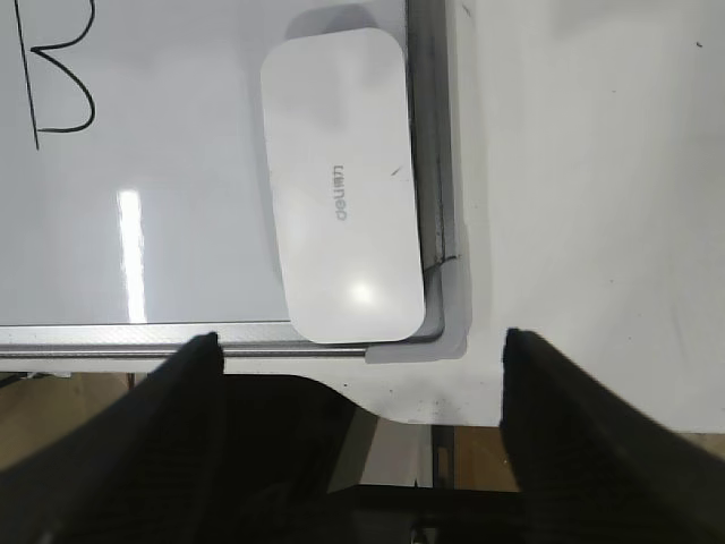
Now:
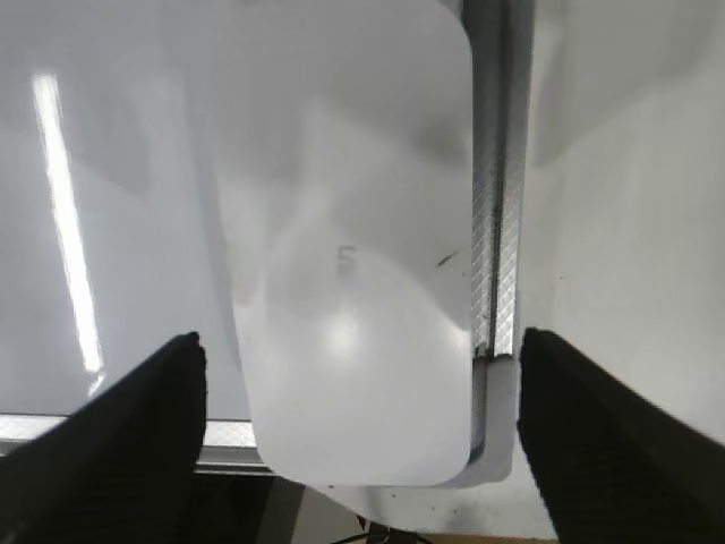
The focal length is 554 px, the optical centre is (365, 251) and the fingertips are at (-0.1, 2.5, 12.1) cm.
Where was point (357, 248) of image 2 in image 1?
[344, 166]
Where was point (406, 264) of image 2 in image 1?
[372, 175]
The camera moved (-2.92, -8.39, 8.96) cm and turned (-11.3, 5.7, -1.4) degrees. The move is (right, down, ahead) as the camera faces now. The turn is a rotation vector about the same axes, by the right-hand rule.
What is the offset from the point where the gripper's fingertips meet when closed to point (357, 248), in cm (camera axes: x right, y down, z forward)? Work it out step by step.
Match in image 1: (344, 166)
Lens distortion: small
Without the rotation = (344, 166) rotated by (11.3, -5.7, 1.4) degrees = (289, 46)
Parallax in y = 46 − 248 = -202 px
Pixels from centre = 46 − 251 = -205 px
Depth = (focal length × move down − pixels from centre × move ahead) ÷ parallax = (554 × (-8.39) − (-205) × 8.96) ÷ (-202) = (-4648.06 − (-1836.8)) ÷ (-202) = -2811.26 ÷ (-202) = 13.9 cm
Right of the camera = (x − centre x) × depth ÷ focal length = (357 − 365) × 13.9 ÷ 554 = -0.2 cm
Down from the camera = (y − centre y) × depth ÷ focal length = (248 − 251) × 13.9 ÷ 554 = -0.1 cm
From the fingertips = (right, down, depth) − fingertips = (-0.2, -0.1, 13.9) − (-0.1, 2.5, 12.1) = (-0.1, -2.6, 1.8) cm
Would the fingertips close on that exact spot? no
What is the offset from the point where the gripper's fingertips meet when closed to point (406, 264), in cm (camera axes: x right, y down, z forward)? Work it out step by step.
Match in image 1: (372, 175)
Lens distortion: small
Without the rotation = (372, 175) rotated by (11.3, -5.7, 1.4) degrees = (319, 58)
Parallax in y = 58 − 264 = -206 px
Pixels from centre = 58 − 251 = -193 px
Depth = (focal length × move down − pixels from centre × move ahead) ÷ parallax = (554 × (-8.39) − (-193) × 8.96) ÷ (-206) = (-4648.06 − (-1729.28)) ÷ (-206) = -2918.78 ÷ (-206) = 14.2 cm
Right of the camera = (x − centre x) × depth ÷ focal length = (406 − 365) × 14.2 ÷ 554 = 1.1 cm
Down from the camera = (y − centre y) × depth ÷ focal length = (264 − 251) × 14.2 ÷ 554 = 0.3 cm
From the fingertips = (right, down, depth) − fingertips = (1.1, 0.3, 14.2) − (-0.1, 2.5, 12.1) = (1.2, -2.2, 2.1) cm
Would the fingertips close on that exact spot? no
